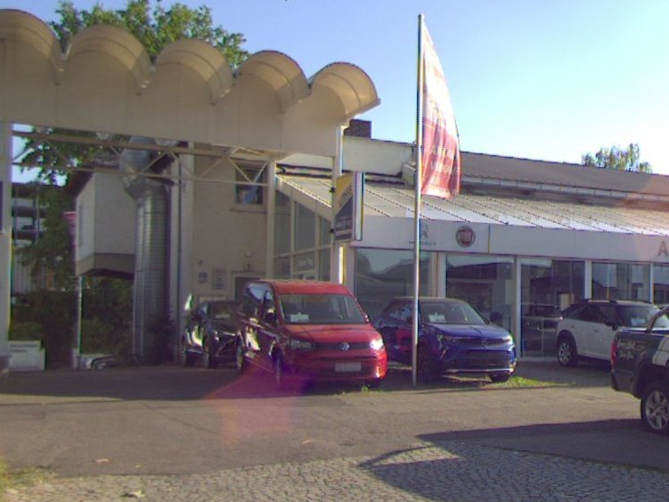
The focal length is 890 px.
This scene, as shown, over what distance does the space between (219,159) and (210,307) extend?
6696 millimetres

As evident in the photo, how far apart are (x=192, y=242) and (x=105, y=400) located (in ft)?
45.5

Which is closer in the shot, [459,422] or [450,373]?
[459,422]

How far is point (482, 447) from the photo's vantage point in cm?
932

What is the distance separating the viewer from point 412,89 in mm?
16058

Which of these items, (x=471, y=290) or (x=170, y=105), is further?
(x=471, y=290)

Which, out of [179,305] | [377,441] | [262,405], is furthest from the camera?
[179,305]

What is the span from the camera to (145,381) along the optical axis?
15.3 m

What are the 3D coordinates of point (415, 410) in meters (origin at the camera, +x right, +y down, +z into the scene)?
(1.07, 2.03, 11.71)

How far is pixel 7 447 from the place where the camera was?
922cm

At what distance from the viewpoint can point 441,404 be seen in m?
12.5

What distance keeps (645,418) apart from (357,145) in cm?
1821

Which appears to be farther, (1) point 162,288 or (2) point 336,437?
(1) point 162,288

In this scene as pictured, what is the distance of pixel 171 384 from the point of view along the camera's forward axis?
14.8m

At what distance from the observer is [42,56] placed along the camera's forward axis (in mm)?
18480

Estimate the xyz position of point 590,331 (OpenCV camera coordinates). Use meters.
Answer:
(5.67, 1.73, 19.17)

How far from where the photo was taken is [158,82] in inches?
754

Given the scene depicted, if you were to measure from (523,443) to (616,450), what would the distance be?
103 cm

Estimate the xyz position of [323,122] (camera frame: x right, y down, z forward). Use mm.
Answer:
(-165, -2729, 20231)

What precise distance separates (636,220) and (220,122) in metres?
12.3

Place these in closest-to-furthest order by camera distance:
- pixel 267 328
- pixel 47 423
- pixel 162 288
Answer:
pixel 47 423 → pixel 267 328 → pixel 162 288

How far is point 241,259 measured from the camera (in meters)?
26.6

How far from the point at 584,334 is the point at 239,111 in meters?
8.82
